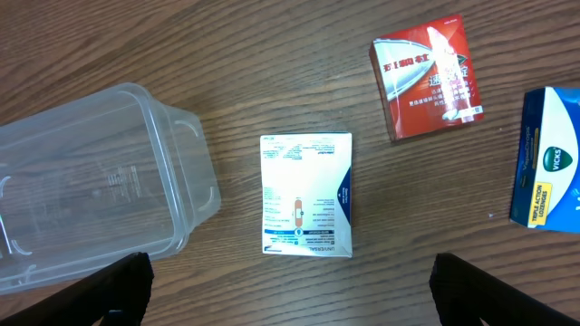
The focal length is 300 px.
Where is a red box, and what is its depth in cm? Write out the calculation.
Position in the image: (420, 54)
Edges: (413, 27), (437, 129)
Size in pixels = √((437 − 413)² + (129 − 27)²) = 105 px
Actual size ≈ 8.6 cm
Distance from the camera = focal length × actual size ÷ size in pixels = 300 × 8.6 ÷ 105 = 24.6 cm
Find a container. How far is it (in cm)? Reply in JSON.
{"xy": [110, 193], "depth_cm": 33.6}
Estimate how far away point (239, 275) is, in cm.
31.4
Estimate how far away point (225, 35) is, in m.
0.301
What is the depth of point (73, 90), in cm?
33.9
